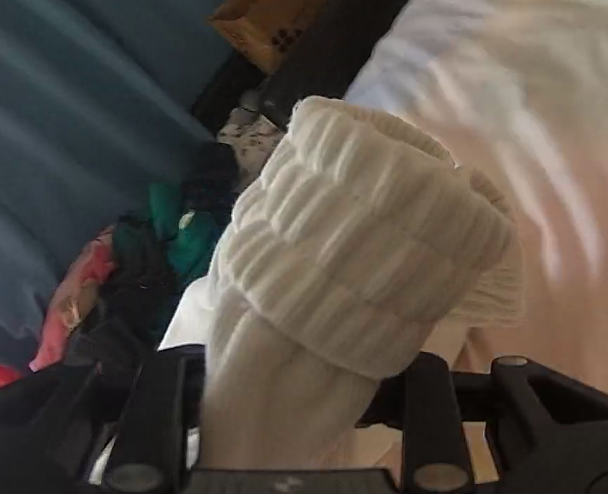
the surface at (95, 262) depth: 1289 millimetres
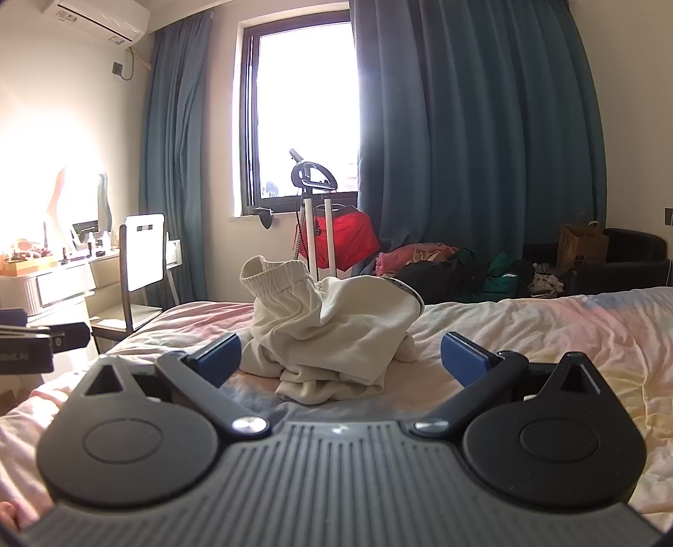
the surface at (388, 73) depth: 1529 millimetres
